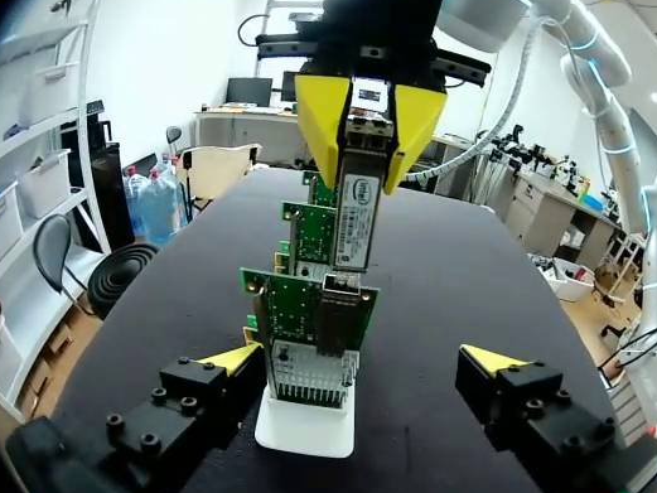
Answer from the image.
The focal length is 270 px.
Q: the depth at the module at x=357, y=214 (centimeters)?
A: The module at x=357, y=214 sits 9.0 cm from the camera.
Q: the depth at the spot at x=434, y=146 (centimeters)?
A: The spot at x=434, y=146 sits 252.3 cm from the camera.
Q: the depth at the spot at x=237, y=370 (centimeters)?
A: The spot at x=237, y=370 sits 8.1 cm from the camera.
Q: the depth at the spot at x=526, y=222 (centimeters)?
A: The spot at x=526, y=222 sits 156.7 cm from the camera.
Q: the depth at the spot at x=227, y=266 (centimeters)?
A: The spot at x=227, y=266 sits 34.8 cm from the camera.
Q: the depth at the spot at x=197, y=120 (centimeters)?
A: The spot at x=197, y=120 sits 230.2 cm from the camera.
